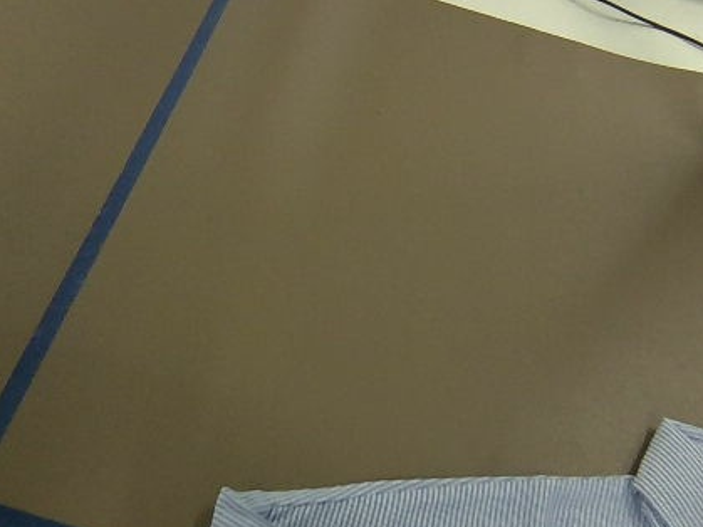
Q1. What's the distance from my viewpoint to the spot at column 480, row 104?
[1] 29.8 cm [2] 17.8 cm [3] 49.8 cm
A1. [3]

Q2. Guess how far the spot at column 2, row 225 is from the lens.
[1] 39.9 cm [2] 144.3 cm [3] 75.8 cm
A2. [1]

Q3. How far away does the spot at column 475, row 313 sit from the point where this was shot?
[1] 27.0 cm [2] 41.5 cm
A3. [2]

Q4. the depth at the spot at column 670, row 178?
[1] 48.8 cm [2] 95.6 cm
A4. [1]

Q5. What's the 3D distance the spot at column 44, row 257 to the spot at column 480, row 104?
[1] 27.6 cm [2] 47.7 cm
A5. [1]

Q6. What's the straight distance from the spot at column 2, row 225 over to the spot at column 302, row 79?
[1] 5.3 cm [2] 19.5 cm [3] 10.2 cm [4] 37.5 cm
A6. [2]

